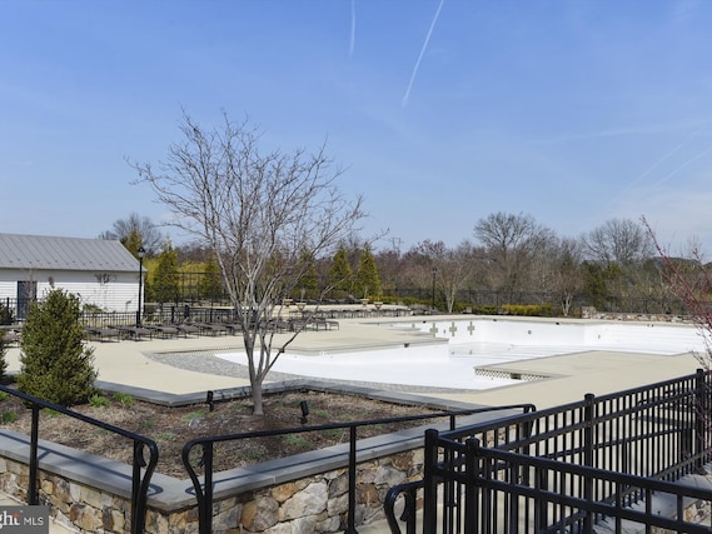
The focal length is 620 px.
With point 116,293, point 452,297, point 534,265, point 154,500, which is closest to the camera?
point 154,500

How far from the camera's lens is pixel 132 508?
407 cm

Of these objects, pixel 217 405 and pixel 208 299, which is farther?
pixel 208 299

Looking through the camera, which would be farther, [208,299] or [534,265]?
[534,265]

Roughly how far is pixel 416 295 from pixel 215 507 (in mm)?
41662

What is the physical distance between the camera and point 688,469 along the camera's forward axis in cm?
596

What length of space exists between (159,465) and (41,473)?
90 centimetres

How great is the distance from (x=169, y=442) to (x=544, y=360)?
40.4ft

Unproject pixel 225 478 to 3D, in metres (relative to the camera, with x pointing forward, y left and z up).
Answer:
(4.33, 0.90, -1.47)

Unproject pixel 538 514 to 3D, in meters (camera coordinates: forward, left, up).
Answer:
(2.97, -0.88, -1.19)

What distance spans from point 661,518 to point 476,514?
0.89m

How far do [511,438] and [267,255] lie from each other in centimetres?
347

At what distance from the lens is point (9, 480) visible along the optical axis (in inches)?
209

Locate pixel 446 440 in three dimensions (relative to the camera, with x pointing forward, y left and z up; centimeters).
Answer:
(294, -43, -83)

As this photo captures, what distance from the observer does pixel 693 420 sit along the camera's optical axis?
6.20m

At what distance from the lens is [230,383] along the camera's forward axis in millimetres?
10876

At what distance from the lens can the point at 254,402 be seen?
6.90 meters

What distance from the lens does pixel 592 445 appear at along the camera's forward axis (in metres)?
4.73

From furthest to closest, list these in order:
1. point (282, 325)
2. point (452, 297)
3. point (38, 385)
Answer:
point (452, 297) → point (282, 325) → point (38, 385)

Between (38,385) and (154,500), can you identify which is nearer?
(154,500)

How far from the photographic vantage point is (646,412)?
17.7 ft

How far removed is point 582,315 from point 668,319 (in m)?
5.80

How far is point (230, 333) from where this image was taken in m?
21.0
